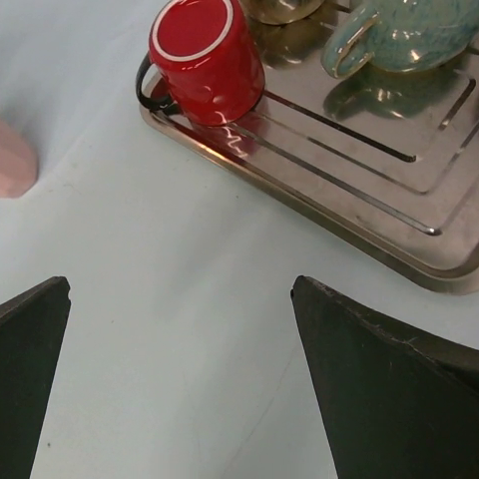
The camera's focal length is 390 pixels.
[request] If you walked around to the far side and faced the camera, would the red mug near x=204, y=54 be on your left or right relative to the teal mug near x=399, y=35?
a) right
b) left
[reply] a) right
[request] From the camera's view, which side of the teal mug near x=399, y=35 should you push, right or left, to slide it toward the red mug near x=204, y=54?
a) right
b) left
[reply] a) right
